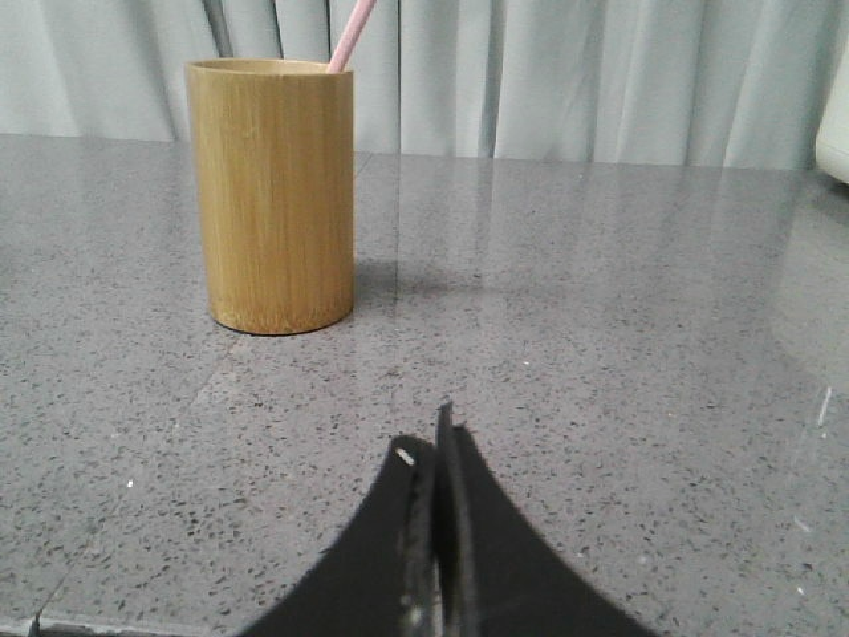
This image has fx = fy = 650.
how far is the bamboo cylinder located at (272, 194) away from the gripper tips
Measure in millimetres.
226 mm
